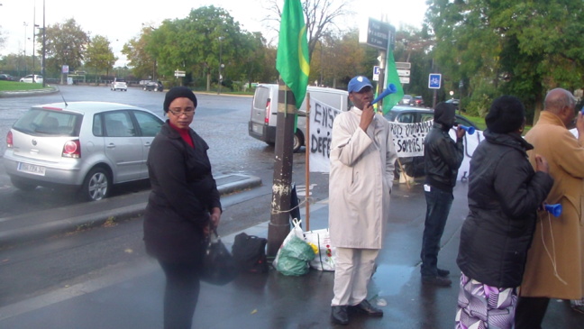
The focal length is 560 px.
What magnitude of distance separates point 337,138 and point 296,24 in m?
1.91

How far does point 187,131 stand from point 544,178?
211cm

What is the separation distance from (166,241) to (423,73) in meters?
54.6

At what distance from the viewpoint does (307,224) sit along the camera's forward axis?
6.19 m

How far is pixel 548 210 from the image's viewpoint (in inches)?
133

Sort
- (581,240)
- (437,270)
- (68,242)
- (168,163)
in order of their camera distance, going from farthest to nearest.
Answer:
(68,242) > (437,270) > (581,240) > (168,163)

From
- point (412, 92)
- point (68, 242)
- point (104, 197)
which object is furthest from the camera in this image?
point (412, 92)

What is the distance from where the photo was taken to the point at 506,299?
3.33 metres

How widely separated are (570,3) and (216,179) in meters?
24.0

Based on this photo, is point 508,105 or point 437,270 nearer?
point 508,105

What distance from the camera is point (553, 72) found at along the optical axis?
91.0 ft

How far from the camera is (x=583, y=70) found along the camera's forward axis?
27.9m

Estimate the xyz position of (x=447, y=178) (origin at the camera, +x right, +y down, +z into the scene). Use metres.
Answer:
(1.42, 0.13, 5.09)

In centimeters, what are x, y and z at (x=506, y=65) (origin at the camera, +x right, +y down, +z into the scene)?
(1184, -549, 3081)

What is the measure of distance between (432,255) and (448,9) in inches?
1146

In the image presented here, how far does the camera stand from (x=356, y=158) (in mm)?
3939

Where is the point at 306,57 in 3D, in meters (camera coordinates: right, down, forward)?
(0.15, -1.09, 5.68)

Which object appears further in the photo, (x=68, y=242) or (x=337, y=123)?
(x=68, y=242)

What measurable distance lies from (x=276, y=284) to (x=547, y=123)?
2.74 meters

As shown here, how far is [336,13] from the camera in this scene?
5484cm

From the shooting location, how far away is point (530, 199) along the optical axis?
3.12 metres

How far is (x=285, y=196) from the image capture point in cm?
574

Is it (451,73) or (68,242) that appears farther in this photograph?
(451,73)
